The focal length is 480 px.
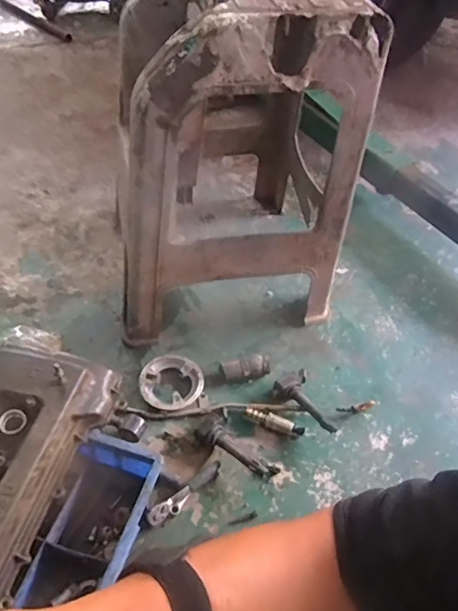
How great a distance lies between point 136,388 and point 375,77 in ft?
2.164

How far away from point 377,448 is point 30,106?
4.273ft

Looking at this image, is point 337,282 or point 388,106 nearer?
point 337,282

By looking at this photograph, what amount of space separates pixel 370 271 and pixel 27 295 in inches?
31.25

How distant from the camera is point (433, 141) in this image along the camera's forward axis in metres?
1.511

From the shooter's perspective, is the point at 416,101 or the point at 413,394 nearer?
the point at 413,394

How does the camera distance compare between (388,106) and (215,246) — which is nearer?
(215,246)

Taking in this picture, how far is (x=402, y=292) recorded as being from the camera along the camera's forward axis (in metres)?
1.148

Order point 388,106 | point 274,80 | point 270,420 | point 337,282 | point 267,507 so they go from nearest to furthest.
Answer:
point 274,80 → point 267,507 → point 270,420 → point 337,282 → point 388,106

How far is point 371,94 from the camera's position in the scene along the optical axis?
0.699 m

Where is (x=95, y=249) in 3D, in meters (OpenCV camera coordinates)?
(-0.317, -0.132, 1.129)

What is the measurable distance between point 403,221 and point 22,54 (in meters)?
1.285

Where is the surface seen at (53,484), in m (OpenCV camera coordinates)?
(-0.246, 0.250, 0.667)

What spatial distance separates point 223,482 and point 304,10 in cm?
72.2

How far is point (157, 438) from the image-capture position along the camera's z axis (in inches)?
33.56

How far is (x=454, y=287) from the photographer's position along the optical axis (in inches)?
46.21

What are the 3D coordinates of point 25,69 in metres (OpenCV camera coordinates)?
(-0.628, -0.728, 1.470)

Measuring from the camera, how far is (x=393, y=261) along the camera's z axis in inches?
46.99

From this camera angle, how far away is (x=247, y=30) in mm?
616

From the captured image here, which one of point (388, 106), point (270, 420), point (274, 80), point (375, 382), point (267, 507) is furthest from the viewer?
point (388, 106)

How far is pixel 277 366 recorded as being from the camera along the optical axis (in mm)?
968

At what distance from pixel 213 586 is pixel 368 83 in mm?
677

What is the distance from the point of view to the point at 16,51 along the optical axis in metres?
1.533
